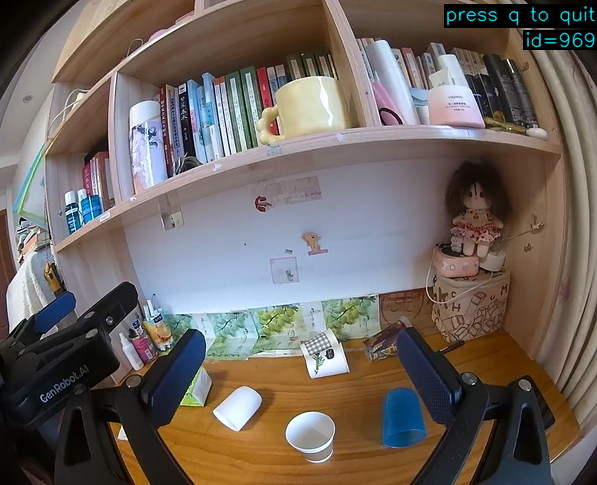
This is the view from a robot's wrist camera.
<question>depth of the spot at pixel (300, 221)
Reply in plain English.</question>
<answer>The estimated depth of the spot at pixel (300, 221) from the camera is 56.1 centimetres.</answer>
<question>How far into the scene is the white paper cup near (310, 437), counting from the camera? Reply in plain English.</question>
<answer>The depth of the white paper cup near (310, 437) is 28.2 centimetres.</answer>
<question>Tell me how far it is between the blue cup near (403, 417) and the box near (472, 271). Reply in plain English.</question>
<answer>The estimated distance from the box near (472, 271) to the blue cup near (403, 417) is 35.7 centimetres.</answer>
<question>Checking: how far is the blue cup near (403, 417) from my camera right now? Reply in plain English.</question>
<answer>Seen from the camera, the blue cup near (403, 417) lies at a depth of 27.4 centimetres.</answer>
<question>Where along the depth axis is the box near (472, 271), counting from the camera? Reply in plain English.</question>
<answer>Looking through the camera, the box near (472, 271) is about 42.8 centimetres away.</answer>
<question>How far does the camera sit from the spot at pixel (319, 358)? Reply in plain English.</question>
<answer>Relative to the camera, the spot at pixel (319, 358) sits at a depth of 46.7 centimetres.</answer>
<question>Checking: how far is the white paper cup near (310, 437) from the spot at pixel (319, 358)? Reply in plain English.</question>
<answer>The distance separating the white paper cup near (310, 437) and the spot at pixel (319, 358) is roughly 19.7 centimetres.</answer>
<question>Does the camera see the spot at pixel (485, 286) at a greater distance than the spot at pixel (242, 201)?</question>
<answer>No.</answer>
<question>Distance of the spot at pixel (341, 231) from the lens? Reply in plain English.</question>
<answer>The spot at pixel (341, 231) appears at a camera distance of 55.7 centimetres.</answer>
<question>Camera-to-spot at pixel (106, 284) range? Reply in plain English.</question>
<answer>The camera is separated from the spot at pixel (106, 284) by 53.1 centimetres.</answer>
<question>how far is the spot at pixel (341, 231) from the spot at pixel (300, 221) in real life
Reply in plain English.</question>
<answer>The Euclidean distance from the spot at pixel (300, 221) to the spot at pixel (341, 231) measures 10.4 centimetres.</answer>
